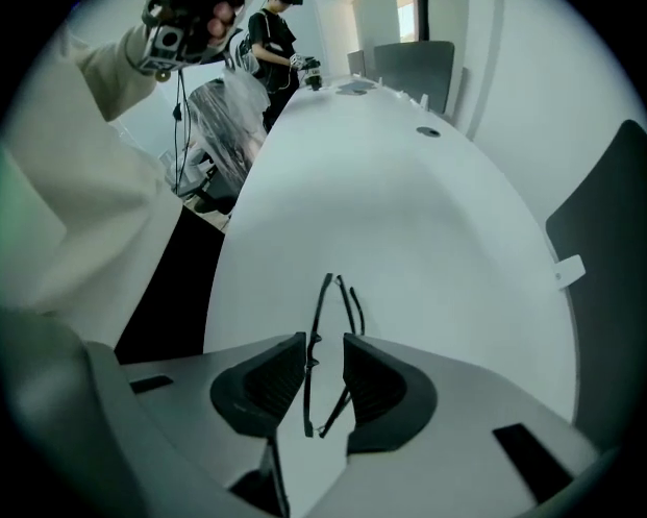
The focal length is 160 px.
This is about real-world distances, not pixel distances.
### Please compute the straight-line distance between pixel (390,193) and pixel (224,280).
approximately 29.8 cm

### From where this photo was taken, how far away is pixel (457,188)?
approximately 21.6 cm

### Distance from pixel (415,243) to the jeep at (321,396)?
can't see any jeep

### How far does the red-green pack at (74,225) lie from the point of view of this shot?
no red-green pack in this image

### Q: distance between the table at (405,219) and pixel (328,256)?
approximately 12.5 cm

